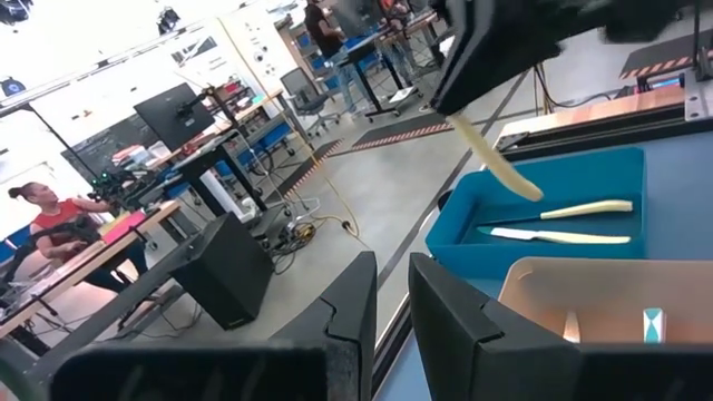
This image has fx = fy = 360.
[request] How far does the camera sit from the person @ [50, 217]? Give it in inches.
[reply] 109.8 in
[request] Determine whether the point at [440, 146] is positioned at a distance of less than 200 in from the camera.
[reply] Yep
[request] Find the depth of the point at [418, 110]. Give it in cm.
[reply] 417.8 cm
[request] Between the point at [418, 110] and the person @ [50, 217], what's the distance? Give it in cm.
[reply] 359.4 cm
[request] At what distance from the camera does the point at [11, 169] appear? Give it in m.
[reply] 3.456 m
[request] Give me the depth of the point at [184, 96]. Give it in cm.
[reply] 298.7 cm
